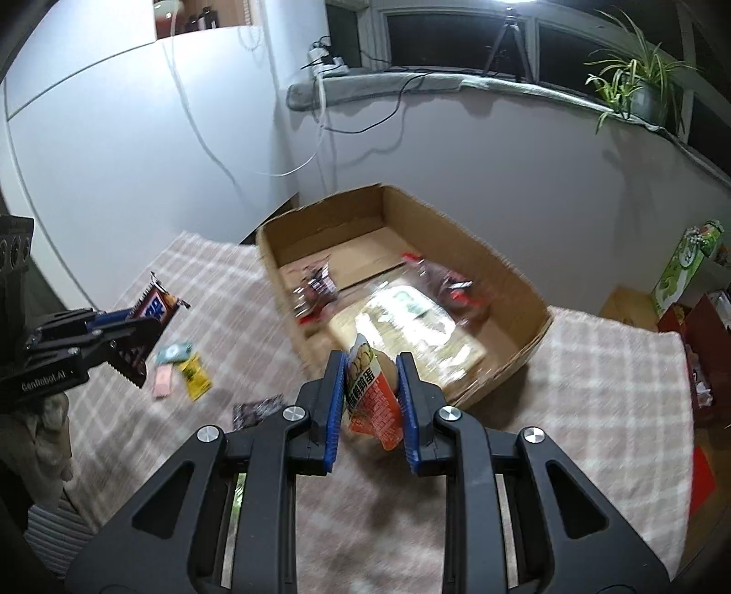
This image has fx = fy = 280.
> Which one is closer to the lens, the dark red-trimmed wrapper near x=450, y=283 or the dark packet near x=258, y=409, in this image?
dark packet
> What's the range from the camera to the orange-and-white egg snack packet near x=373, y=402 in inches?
3.9
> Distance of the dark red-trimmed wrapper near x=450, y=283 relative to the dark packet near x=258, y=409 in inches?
7.4
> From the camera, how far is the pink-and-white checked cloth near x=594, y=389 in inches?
7.0
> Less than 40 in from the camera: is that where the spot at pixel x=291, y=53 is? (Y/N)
Y
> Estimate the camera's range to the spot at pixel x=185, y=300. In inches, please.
12.3
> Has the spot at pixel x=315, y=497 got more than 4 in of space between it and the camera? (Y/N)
Y
